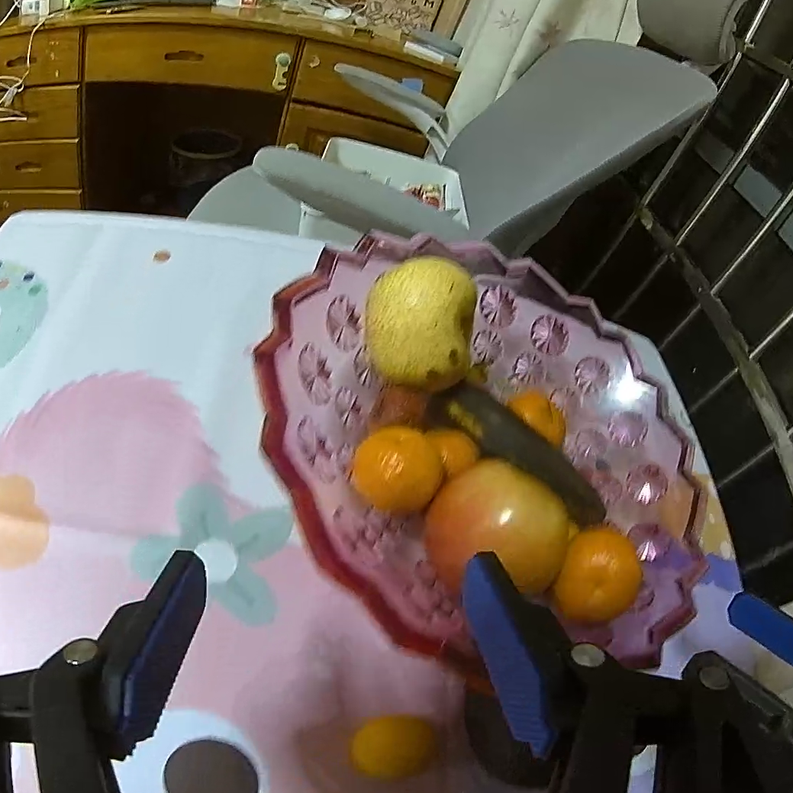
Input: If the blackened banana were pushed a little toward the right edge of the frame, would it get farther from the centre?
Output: Yes.
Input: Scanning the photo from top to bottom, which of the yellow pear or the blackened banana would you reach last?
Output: The blackened banana.
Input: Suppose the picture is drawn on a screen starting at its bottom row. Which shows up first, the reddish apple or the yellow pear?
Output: The reddish apple.
